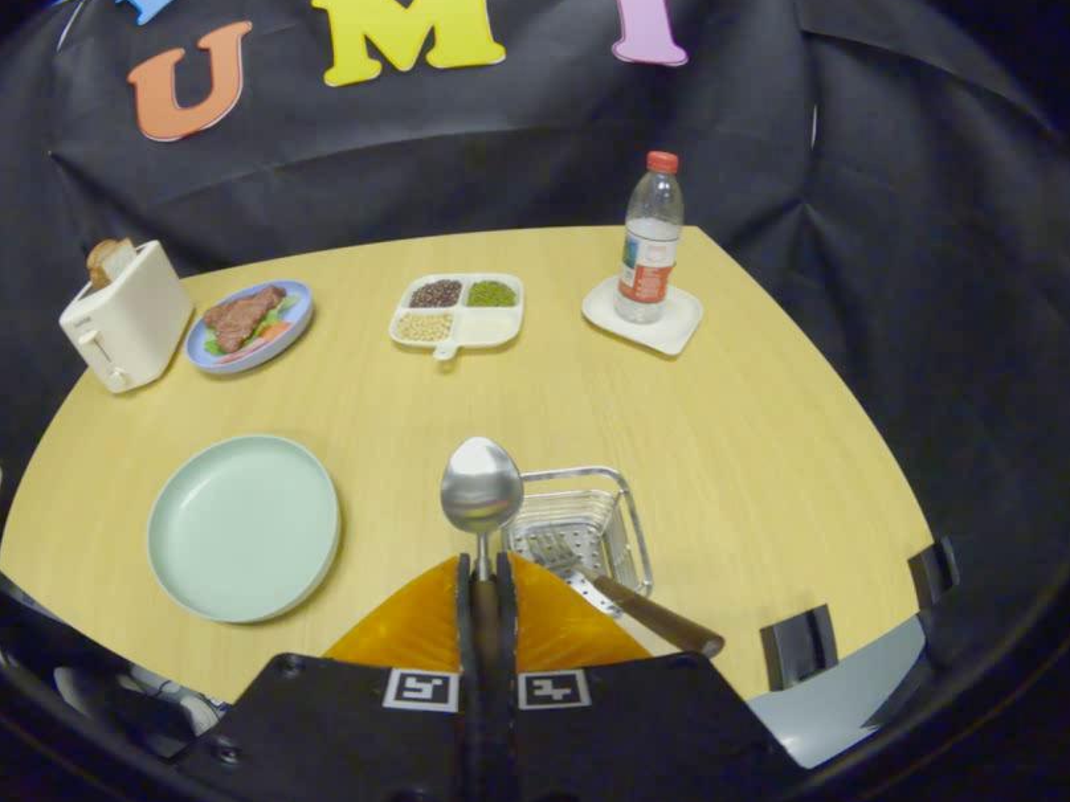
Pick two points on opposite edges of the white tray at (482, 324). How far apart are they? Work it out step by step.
Actual span ≈ 16.6 cm
Opposite edges: (391, 316), (522, 316)
Span in pixels = 522 - 391 = 131 px
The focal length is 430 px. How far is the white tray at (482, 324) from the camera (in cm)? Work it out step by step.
Depth = focal length × actual span / span in pixels = 430 × 16.6 / 131 = 54.5 cm
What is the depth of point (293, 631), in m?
0.236
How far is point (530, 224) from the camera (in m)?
0.872
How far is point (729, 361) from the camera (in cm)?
42.9
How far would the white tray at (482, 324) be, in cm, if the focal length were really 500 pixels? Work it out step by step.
Depth = focal length × actual span / span in pixels = 500 × 16.6 / 131 = 63.4 cm
